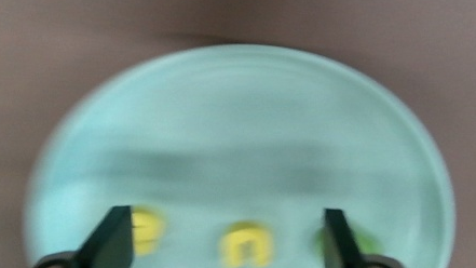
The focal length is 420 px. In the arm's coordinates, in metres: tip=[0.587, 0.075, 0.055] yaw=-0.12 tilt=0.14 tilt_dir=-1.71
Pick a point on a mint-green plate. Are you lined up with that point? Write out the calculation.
Mint-green plate: pixel (223, 139)
Where the gripper would land: (236, 163)
Gap right in the picture ≈ -0.007 m
Gap up in the picture ≈ 0.013 m
Picture right, in the arm's axes = (cos(yaw), sin(yaw)) = (cos(-0.12), sin(-0.12)) = (0.993, -0.120)
Picture up, in the arm's axes = (-sin(yaw), cos(yaw)) = (0.120, 0.993)
Move = gap right × picture right + gap up × picture up = -0.007 × (0.993, -0.120) + 0.013 × (0.120, 0.993) = (-0.005, 0.014) m
Target = tip + move = (0.587, 0.075) + (-0.005, 0.014) = (0.582, 0.089) m
Distance to move = √((-0.005)² + 0.014²) = 0.015 m
Lined up (within 0.02 m)? 0.015 < 0.02, so yes
